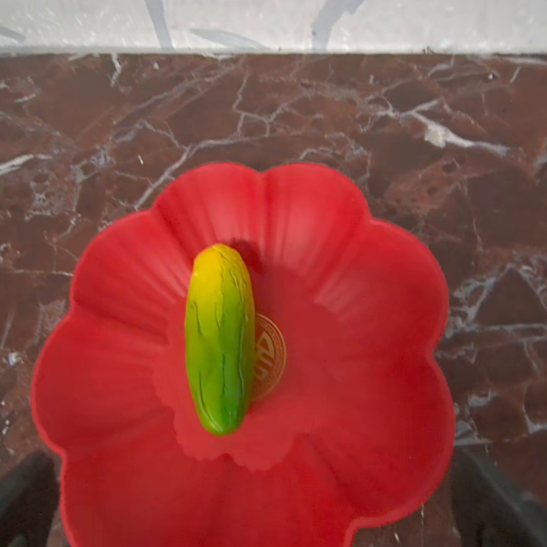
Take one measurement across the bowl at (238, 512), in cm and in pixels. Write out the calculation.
Physical size: about 24.2 cm
Edges: (33, 379), (444, 379)
Apparent size = 444 - 33 = 411 px
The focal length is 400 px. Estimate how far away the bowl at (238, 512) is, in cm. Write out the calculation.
Distance from the camera = focal length * physical size / apparent size = 400 * 24.2 / 411 = 23.6 cm
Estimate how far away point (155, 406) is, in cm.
27.8
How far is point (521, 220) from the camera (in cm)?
29.3
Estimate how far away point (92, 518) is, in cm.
21.5
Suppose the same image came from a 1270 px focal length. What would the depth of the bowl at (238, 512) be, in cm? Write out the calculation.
Distance from the camera = focal length * physical size / apparent size = 1270 * 24.2 / 411 = 74.8 cm
